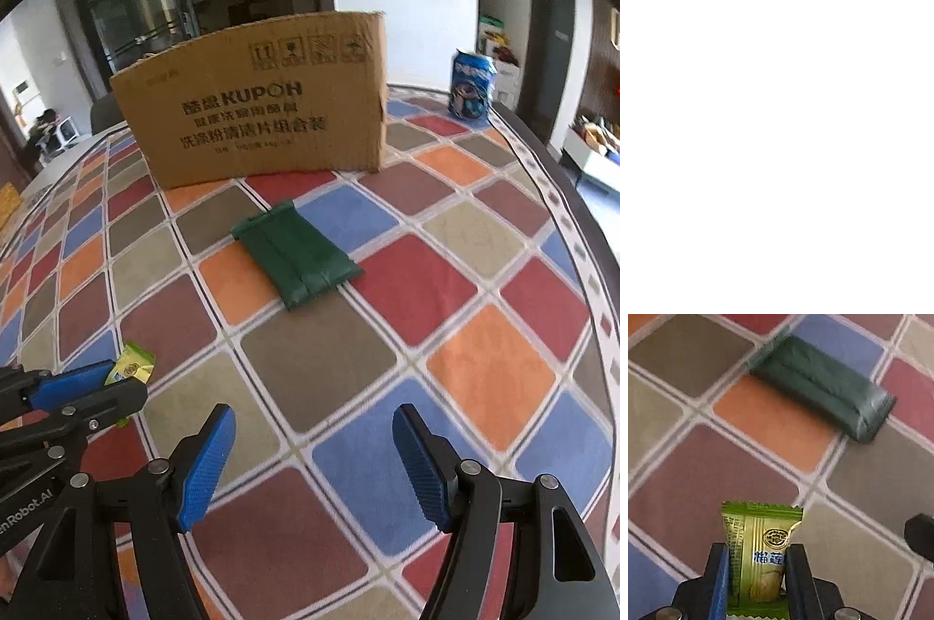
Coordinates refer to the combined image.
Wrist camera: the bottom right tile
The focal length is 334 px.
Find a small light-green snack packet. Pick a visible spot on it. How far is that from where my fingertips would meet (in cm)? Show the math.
Where the fingertips would meet: pixel (756, 556), depth ~ 13.1 cm
Small light-green snack packet: pixel (761, 551), depth ~ 11.6 cm
Ahead = object depth - fingertip depth = 11.6 - 13.1 = -1.5 cm
Right of the fingertips ~ 0.2 cm
Down from the fingertips ~ -0.6 cm
Distance = sqrt(ahead**2 + right**2 + down**2) = sqrt((-1.5)**2 + 0.2**2 + (-0.6)**2) = 1.6 cm
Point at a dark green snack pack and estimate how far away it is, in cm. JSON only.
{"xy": [824, 383], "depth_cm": 19.5}
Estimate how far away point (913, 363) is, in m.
0.240
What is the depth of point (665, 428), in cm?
17.8
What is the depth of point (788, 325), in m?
0.235
